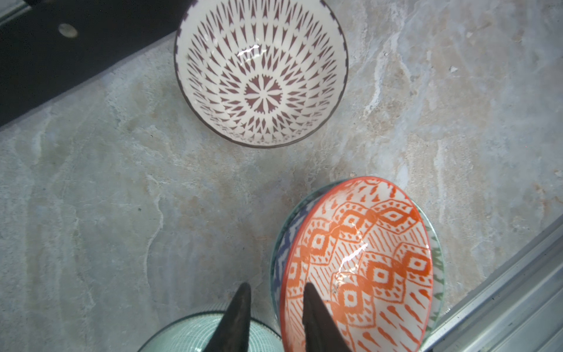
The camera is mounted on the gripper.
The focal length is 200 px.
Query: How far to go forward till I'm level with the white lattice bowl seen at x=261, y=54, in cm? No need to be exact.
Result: 14 centimeters
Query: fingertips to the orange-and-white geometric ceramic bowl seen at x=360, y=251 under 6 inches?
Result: Yes
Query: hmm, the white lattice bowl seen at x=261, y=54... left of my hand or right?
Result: Left
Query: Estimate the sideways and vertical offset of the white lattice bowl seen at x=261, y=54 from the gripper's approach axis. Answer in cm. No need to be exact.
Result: 1 centimeter to the left / 10 centimeters up
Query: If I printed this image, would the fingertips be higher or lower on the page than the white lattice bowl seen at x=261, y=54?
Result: Lower
